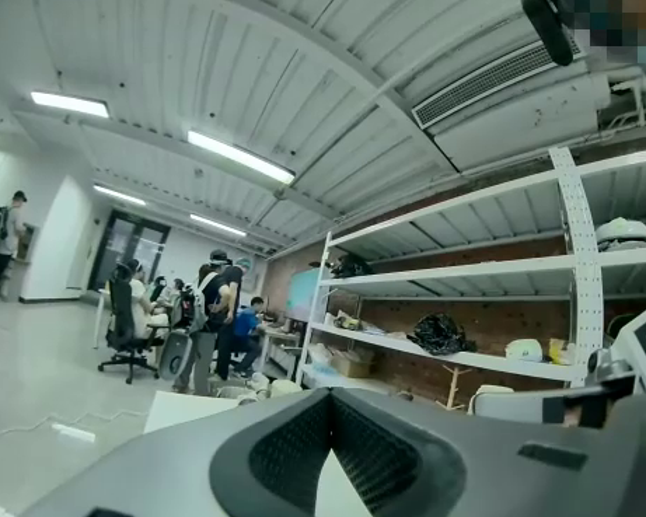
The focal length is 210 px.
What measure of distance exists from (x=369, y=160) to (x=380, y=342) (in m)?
2.001

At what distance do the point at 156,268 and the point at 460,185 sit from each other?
6170mm

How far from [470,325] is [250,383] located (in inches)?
83.87

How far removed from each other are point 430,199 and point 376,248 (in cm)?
81.3

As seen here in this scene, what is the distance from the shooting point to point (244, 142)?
2385 millimetres

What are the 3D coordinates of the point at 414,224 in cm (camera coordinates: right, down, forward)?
(65.7, -25.4, 147.2)

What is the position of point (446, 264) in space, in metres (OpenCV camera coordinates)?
(1.056, 0.029, 1.669)

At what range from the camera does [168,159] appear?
278.7 centimetres

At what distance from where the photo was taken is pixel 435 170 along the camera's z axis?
7.141 feet

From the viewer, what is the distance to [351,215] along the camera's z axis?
3079 millimetres

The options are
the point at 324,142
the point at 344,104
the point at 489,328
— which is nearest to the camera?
the point at 489,328

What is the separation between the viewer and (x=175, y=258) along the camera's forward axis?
15.438 feet

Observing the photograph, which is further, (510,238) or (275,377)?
(275,377)

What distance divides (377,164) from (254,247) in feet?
12.611

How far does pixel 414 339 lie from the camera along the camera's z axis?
1.061 m

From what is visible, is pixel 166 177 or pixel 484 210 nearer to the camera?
pixel 484 210

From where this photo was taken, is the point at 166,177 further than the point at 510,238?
Yes

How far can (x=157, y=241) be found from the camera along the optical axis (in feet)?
15.169

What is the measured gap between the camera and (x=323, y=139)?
218.4 centimetres

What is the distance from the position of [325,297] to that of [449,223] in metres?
1.367

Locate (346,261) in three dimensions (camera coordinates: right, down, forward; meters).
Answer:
(0.214, 0.023, 1.898)

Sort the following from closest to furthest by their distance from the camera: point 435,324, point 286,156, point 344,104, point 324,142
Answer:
point 435,324, point 344,104, point 324,142, point 286,156

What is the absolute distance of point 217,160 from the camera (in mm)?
2608
